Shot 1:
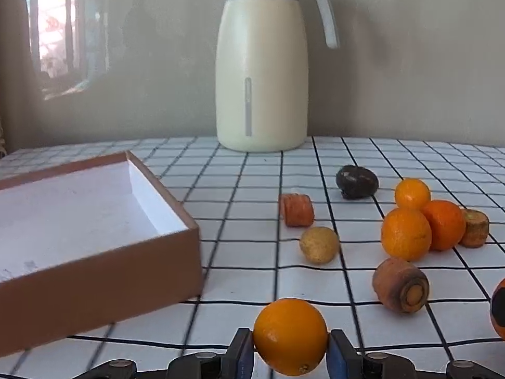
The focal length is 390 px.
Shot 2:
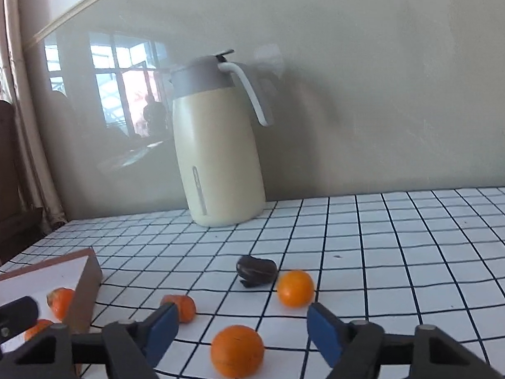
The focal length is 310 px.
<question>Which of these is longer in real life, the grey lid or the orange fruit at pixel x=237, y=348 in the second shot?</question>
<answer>the grey lid</answer>
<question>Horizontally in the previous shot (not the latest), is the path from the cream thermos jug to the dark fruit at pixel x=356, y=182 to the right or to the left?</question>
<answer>right</answer>
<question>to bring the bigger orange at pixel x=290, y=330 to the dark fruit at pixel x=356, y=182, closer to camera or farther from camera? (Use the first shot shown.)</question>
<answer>farther</answer>
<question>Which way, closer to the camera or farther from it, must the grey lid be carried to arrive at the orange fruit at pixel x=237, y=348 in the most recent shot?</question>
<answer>closer</answer>
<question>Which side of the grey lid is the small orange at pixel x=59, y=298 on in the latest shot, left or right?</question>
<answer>left</answer>
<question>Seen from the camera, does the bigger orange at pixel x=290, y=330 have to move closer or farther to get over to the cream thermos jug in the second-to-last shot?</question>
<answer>farther</answer>
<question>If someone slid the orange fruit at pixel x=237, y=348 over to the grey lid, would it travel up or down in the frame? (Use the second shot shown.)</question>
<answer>up</answer>
